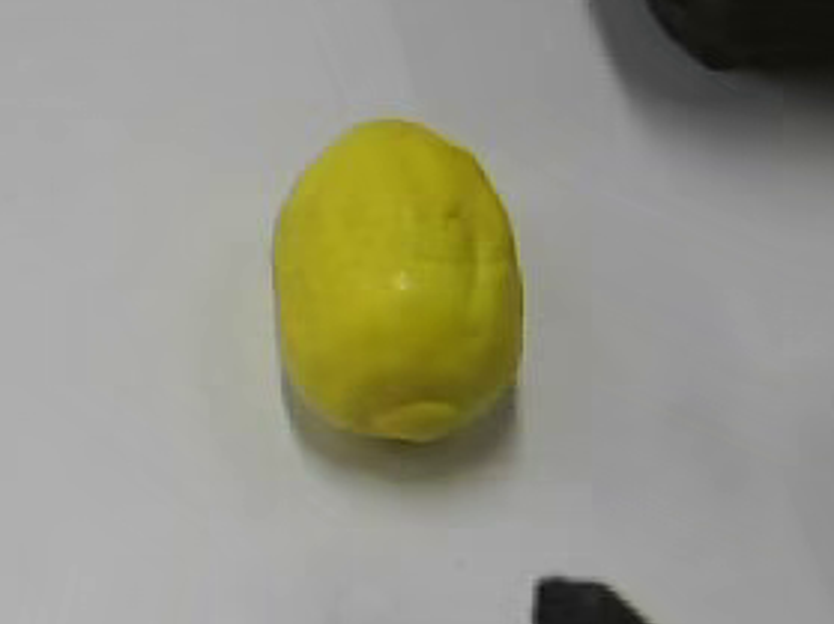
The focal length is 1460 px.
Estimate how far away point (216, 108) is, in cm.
41.9
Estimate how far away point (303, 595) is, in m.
0.324
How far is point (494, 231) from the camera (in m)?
0.305
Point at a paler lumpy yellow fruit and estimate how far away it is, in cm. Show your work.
Position in the image: (399, 276)
Edges: (399, 120), (399, 437)
Apparent size = 437 − 120 = 317 px
Actual size ≈ 6.8 cm
Distance from the camera = focal length × actual size / apparent size = 1460 × 6.8 / 317 = 31.3 cm
